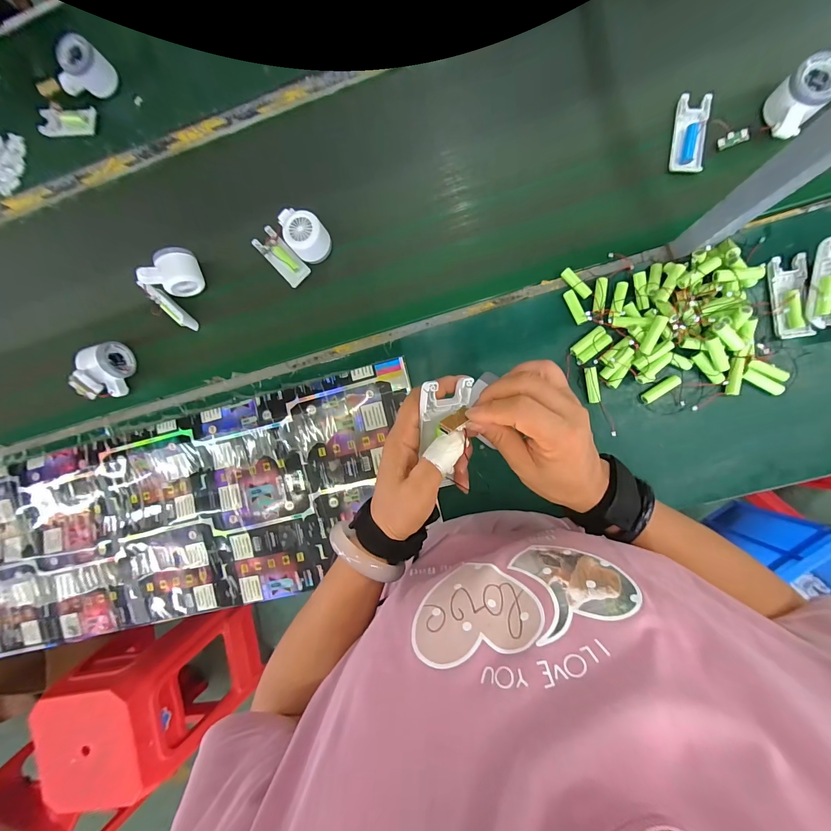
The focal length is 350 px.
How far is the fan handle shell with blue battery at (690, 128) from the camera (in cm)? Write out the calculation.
Endpoints: (689, 93), (677, 173)
Actual size ≈ 11.4 cm
Size in the image = √((689 − 677)² + (173 − 93)²) = 81 px
Depth = focal length × actual size ÷ size in the image = 350 × 11.4 ÷ 81 = 49.3 cm
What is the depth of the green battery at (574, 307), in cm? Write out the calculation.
Endpoints: (566, 290), (583, 324)
Actual size ≈ 5.3 cm
Size in the image = √((583 − 566)² + (324 − 290)²) = 38 px
Depth = focal length × actual size ÷ size in the image = 350 × 5.3 ÷ 38 = 48.8 cm
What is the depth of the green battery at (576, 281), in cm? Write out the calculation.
Endpoints: (563, 270), (589, 297)
Actual size ≈ 5.2 cm
Size in the image = √((589 − 563)² + (297 − 270)²) = 37 px
Depth = focal length × actual size ÷ size in the image = 350 × 5.2 ÷ 37 = 49.2 cm
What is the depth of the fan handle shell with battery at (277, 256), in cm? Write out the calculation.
Endpoints: (264, 228), (308, 276)
Actual size ≈ 10.4 cm
Size in the image = √((308 − 264)² + (276 − 228)²) = 65 px
Depth = focal length × actual size ÷ size in the image = 350 × 10.4 ÷ 65 = 56.0 cm
